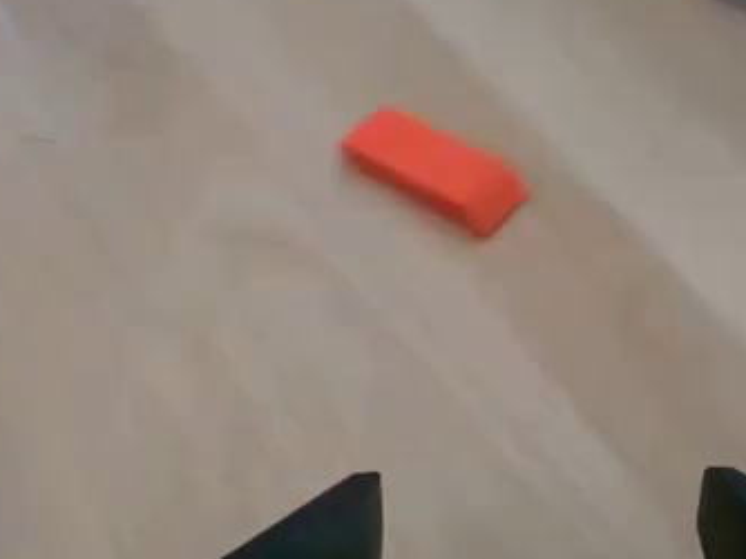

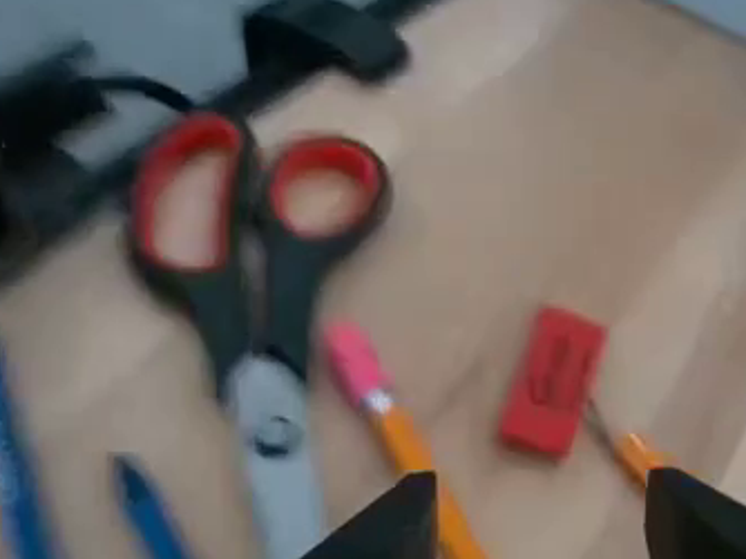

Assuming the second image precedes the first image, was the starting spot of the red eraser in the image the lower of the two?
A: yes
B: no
A

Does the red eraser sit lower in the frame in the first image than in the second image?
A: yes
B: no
B

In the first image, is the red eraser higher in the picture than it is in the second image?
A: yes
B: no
A

